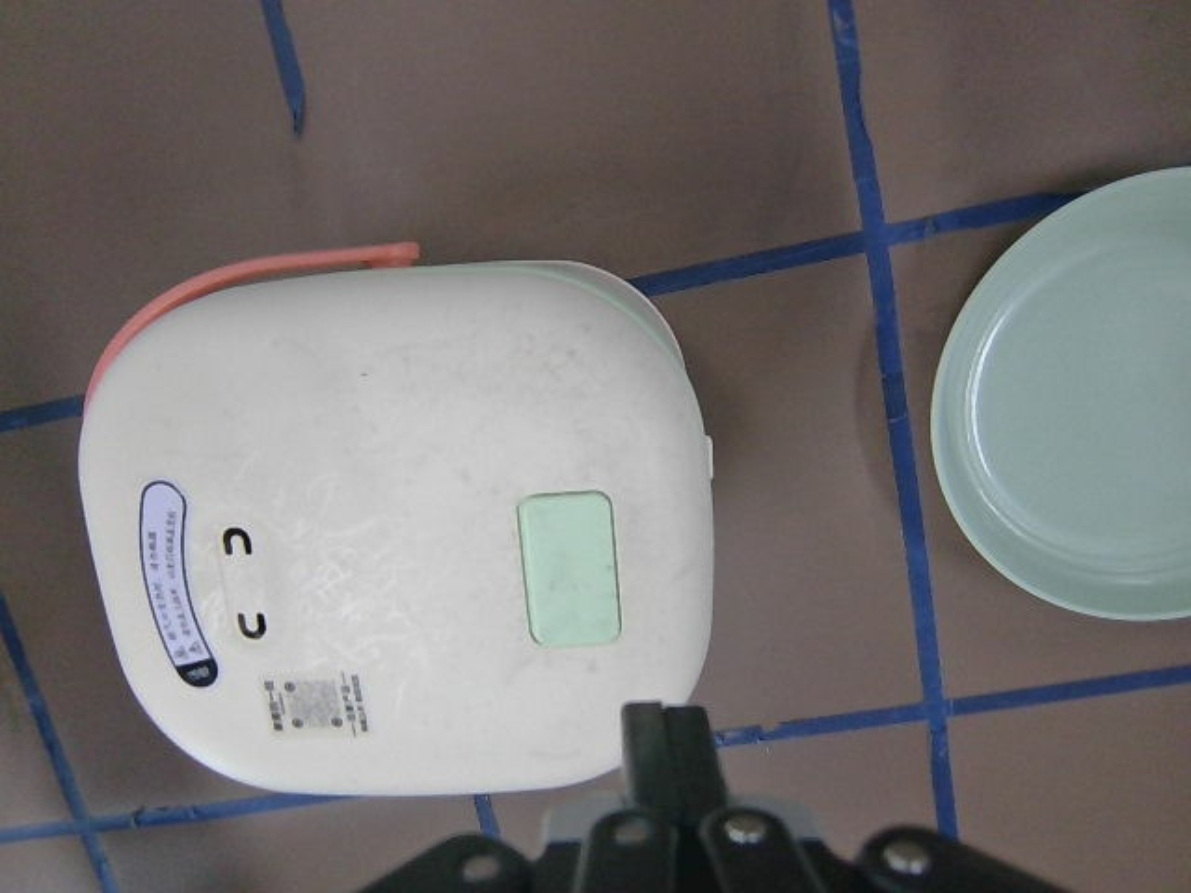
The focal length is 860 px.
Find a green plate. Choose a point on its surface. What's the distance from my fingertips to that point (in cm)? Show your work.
Where the fingertips would meet: pixel (664, 764), depth ≈ 16.0 cm
Green plate: pixel (1061, 408), depth ≈ 38.8 cm
Ahead = object depth - fingertip depth = 38.8 - 16.0 = 22.8 cm
Right of the fingertips ≈ 19.5 cm
Down from the fingertips ≈ -7.5 cm
Straight-line distance = √(ahead² + right² + down²) = √(22.8² + 19.5² + (-7.5)²) = 30.9 cm
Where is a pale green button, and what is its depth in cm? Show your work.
Pixel: (568, 540)
Edge pixels: (524, 573), (615, 565)
Size in the image = √((615 - 524)² + (573 - 565)²) = 91 px
Physical size ≈ 2.5 cm
Distance from the camera = focal length × physical size / size in the image = 860 × 2.5 / 91 = 23.6 cm
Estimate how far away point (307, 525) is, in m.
0.24
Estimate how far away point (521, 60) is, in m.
0.38
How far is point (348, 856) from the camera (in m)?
0.49
